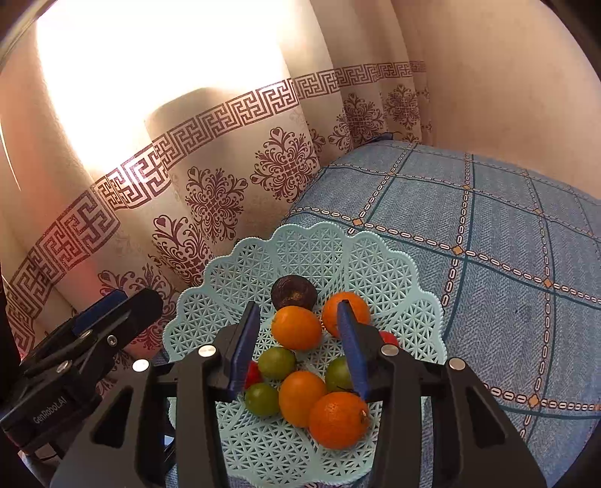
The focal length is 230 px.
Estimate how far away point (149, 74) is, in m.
0.203
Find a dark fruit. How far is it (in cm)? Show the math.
Location: (293, 288)
Endpoints: (271, 292), (316, 292)
Size in the image = 316 − 271 = 45 px
True size ≈ 4.1 cm
Depth = focal length × true size ÷ size in the image = 230 × 4.1 ÷ 45 = 21.0 cm
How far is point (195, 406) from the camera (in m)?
0.050
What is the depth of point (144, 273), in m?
0.193
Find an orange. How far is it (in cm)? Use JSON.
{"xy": [301, 388], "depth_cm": 13.4}
